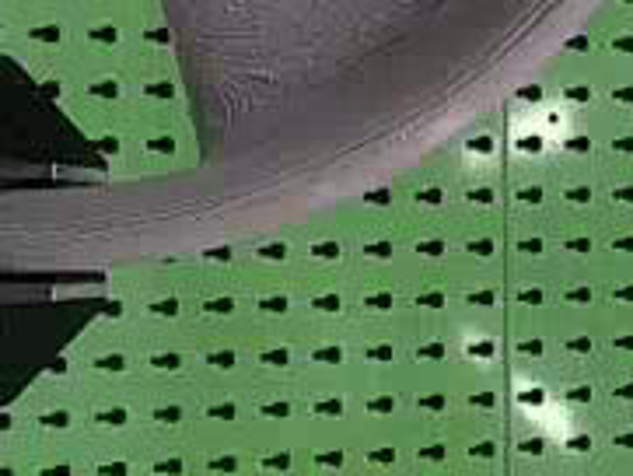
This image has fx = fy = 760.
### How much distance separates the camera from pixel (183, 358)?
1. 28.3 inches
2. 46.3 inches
1

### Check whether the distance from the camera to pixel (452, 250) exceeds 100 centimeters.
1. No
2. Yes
1

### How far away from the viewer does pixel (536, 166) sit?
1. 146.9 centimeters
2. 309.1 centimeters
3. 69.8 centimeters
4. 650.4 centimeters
3

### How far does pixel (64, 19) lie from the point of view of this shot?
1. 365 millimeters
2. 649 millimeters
2

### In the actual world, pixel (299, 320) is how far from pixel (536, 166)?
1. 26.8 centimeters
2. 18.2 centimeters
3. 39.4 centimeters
1

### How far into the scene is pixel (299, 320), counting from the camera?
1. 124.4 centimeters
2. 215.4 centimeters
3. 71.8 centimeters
3

